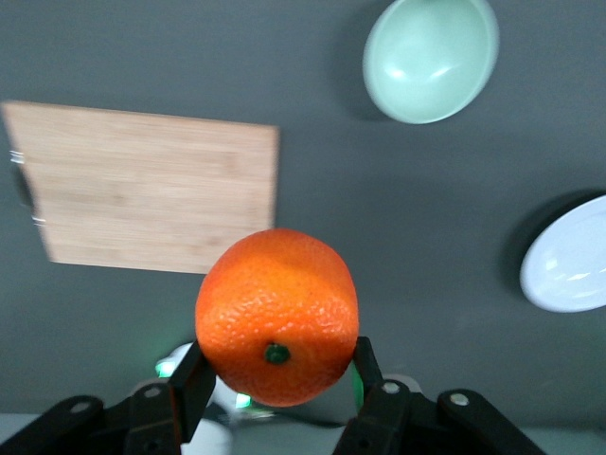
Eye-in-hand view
Taking its longest dimension, the cutting board at (135, 190) measures about 340 millimeters.
Side to side, the width of the orange at (276, 305) is about 64 millimeters.
Relative to the camera, the orange at (276, 305) sits at a depth of 130 millimeters.
The cutting board at (135, 190) sits 501 millimeters from the camera.
